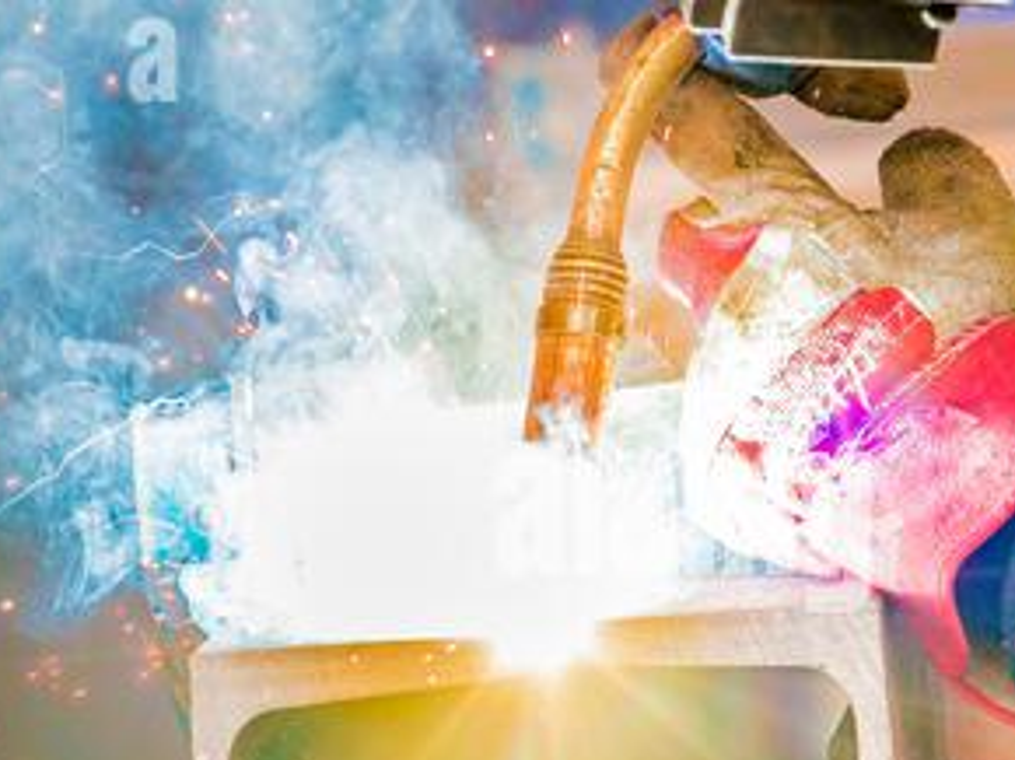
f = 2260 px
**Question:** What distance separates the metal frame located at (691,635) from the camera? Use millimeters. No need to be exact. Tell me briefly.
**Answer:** I'd estimate 708 millimeters.

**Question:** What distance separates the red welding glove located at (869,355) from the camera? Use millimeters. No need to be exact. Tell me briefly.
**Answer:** I'd estimate 764 millimeters.

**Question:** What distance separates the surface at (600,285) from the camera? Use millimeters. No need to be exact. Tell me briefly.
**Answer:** I'd estimate 753 millimeters.

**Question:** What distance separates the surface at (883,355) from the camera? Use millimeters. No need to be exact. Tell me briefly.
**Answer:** I'd estimate 766 millimeters.

